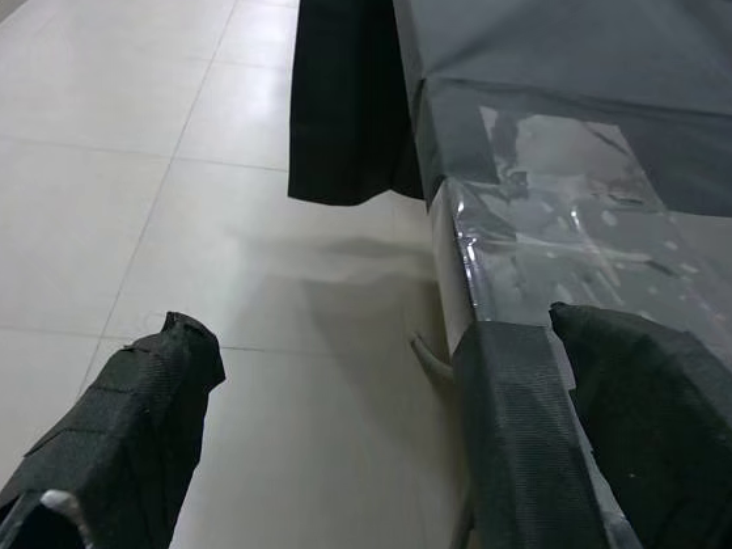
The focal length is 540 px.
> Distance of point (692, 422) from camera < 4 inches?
yes
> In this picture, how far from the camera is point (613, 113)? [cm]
approximately 21.0 centimetres
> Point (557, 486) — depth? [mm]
approximately 99 millimetres
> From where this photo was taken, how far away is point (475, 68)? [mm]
approximately 221 millimetres
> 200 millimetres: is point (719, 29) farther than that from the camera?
yes
